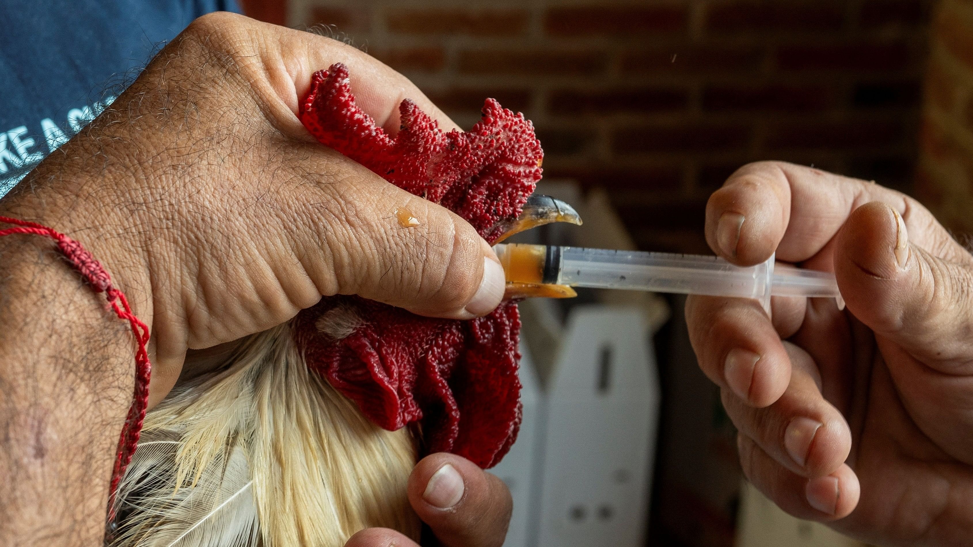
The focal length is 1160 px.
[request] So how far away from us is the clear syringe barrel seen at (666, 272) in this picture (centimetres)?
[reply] 36.1 centimetres
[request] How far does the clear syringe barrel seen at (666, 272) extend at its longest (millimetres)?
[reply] 105 millimetres
